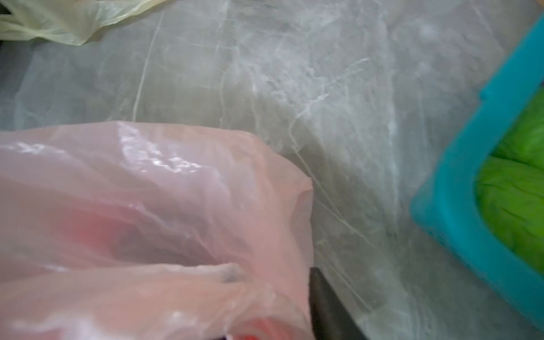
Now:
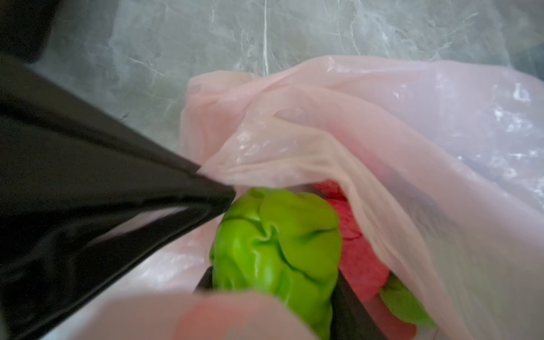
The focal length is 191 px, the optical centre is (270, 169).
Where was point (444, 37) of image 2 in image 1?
[320, 88]
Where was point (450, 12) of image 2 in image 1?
[335, 58]
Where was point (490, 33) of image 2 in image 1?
[377, 82]
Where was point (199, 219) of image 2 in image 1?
moved
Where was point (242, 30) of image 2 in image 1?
[122, 84]
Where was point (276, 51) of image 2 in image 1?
[146, 105]
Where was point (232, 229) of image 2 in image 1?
out of view
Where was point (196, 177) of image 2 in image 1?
moved
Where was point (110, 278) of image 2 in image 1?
moved
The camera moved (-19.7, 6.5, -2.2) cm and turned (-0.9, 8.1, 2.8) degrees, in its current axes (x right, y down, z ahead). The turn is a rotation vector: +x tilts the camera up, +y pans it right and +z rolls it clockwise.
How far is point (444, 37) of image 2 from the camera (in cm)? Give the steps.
Match in image 1: (320, 88)
Lens distortion: small, but non-square pixels can throw off triangulation
Depth ~ 23.8 cm
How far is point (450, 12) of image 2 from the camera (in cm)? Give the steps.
Match in image 1: (335, 58)
Lens distortion: small, but non-square pixels can throw off triangulation
Depth ~ 24.6 cm
